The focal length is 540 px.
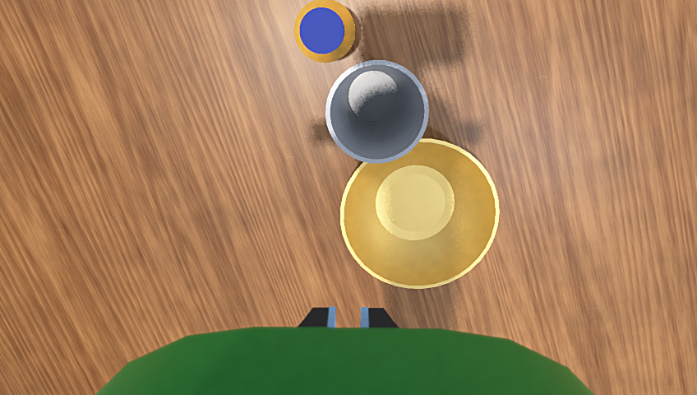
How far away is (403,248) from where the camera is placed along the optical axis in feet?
1.63

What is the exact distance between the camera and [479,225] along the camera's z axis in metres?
0.47

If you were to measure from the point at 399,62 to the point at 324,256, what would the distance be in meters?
0.19

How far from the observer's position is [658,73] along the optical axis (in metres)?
0.46

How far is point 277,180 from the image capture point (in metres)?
0.49

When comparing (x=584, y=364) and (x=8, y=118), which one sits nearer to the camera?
(x=8, y=118)

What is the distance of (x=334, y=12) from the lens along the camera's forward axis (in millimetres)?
357

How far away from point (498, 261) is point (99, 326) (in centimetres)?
39.8

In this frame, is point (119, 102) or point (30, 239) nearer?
point (119, 102)

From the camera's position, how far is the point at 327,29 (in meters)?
0.36

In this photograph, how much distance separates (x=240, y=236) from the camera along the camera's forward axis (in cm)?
50.7

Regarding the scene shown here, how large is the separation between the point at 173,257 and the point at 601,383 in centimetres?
44.5

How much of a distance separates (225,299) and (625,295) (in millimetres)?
387

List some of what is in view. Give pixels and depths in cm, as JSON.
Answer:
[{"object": "bottle", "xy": [325, 30], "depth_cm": 36.0}, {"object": "cup", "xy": [376, 111], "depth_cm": 46.7}, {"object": "bowl", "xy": [420, 216], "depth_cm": 49.3}]

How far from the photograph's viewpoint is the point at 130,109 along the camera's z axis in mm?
475

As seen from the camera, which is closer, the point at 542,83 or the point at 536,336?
the point at 542,83

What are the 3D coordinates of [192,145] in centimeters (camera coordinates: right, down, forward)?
(-14.0, -4.7, 48.3)

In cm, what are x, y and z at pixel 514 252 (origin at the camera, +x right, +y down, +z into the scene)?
(15.6, 5.1, 50.6)
